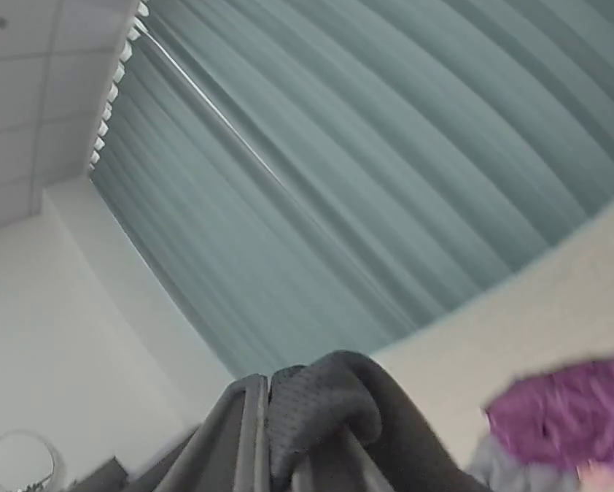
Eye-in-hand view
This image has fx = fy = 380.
Query: How far is the point at [68, 461] to the point at [349, 154], in feet?
Result: 9.1ft
Query: If I drew a straight line from the point at [553, 377] to the point at [391, 92], how long would it be, in feet?
Result: 4.3ft
Query: How much distance separates the camera from the point at [12, 469], in feet?
Result: 6.5ft
Query: The point at [391, 92] — depth, in feet?
Result: 4.9ft
